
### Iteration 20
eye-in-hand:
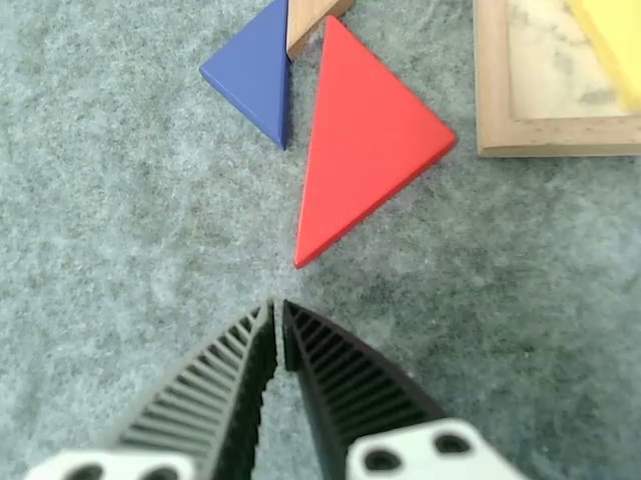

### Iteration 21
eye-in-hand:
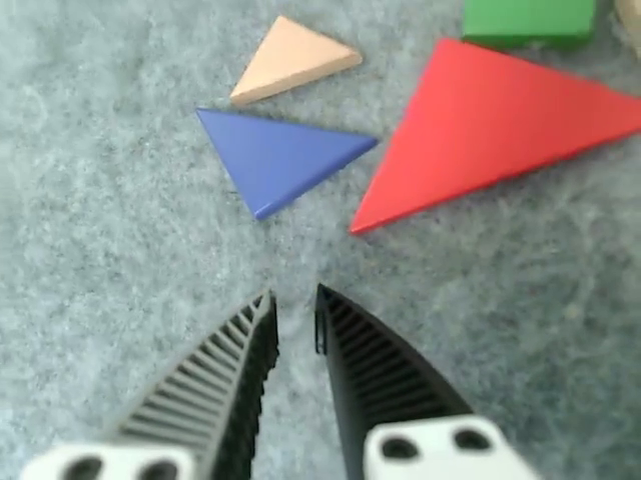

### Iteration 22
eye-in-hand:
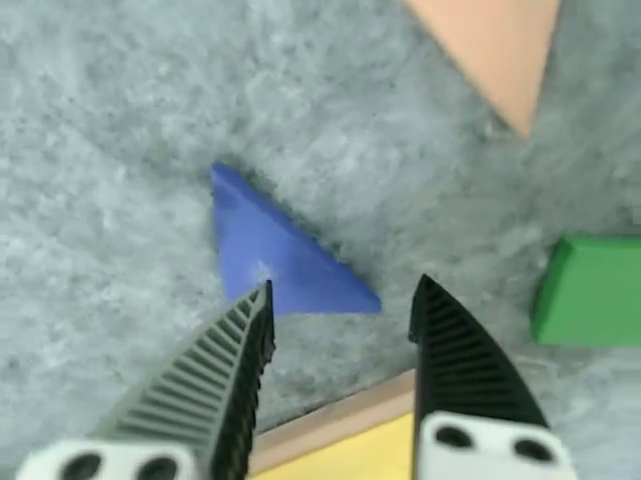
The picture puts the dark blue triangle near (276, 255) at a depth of 13.5cm.
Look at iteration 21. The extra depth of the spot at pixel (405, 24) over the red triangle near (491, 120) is 2.3cm.
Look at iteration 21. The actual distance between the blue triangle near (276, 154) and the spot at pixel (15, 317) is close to 13.0cm.
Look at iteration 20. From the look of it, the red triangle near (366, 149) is 15.2cm from the camera.
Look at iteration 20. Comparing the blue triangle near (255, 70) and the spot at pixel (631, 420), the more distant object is the blue triangle near (255, 70).
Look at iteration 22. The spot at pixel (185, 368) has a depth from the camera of 9.4cm.
